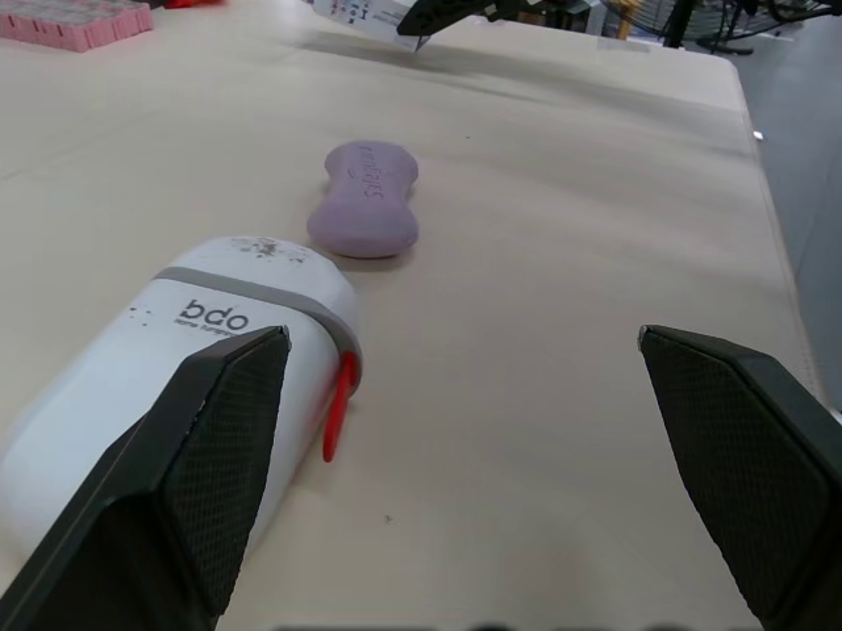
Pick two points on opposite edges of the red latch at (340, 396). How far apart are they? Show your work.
True span ≈ 3.2 cm
Edges: (324, 461), (352, 353)
Apparent span = √((352 − 324)² + (461 − 353)²) = 112 px
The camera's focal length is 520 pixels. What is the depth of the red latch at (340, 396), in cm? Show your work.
Depth = focal length × true span ÷ apparent span = 520 × 3.2 ÷ 112 = 14.9 cm
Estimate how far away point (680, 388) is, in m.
0.088
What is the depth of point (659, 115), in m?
0.396
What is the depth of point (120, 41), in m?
0.465
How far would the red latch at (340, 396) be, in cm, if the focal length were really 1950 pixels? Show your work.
Depth = focal length × true span ÷ apparent span = 1950 × 3.2 ÷ 112 = 55.7 cm
